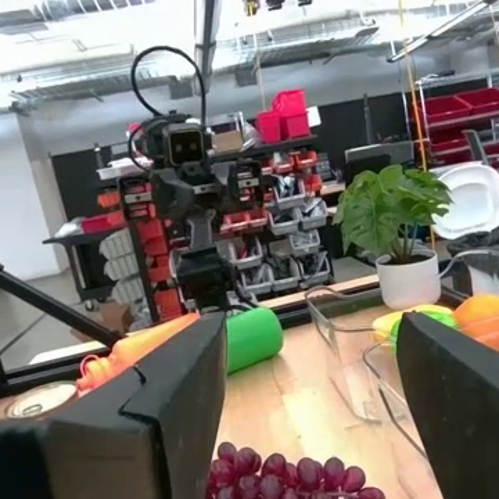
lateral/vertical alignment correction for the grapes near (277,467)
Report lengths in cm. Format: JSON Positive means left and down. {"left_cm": 0.3, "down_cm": 22.5}
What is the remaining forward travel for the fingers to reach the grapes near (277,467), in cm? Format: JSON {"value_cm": 17.2}
